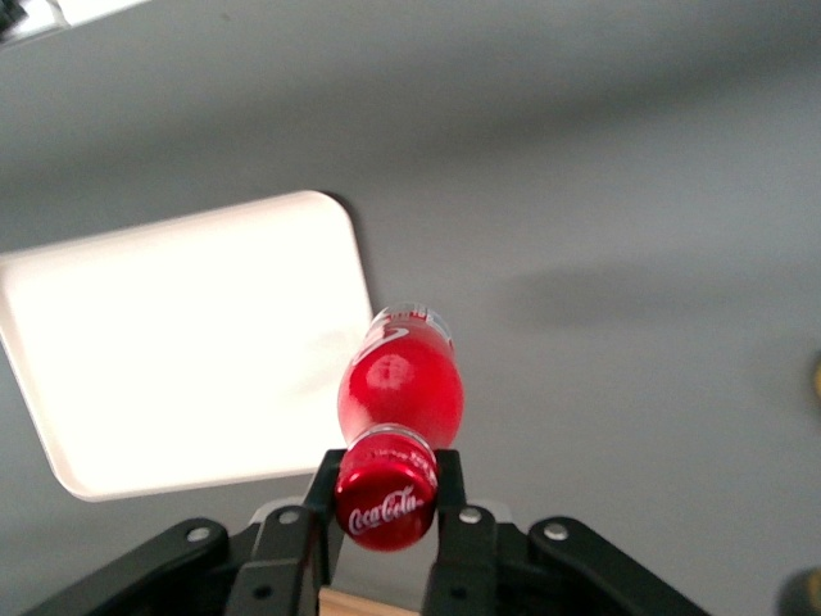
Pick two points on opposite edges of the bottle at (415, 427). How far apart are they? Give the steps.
Physical span ≈ 4.4 cm
Opposite edges: (340, 424), (457, 429)
Span in pixels = √((457 − 340)² + (429 − 424)²) = 117 px
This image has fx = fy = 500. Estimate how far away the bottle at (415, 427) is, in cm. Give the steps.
Depth = focal length × physical span ÷ span in pixels = 500 × 4.4 ÷ 117 = 18.8 cm
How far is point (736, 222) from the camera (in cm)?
41.7
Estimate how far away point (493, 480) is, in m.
0.489
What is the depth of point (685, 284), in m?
0.431
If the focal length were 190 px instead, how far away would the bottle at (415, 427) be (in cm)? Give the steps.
Depth = focal length × physical span ÷ span in pixels = 190 × 4.4 ÷ 117 = 7.1 cm
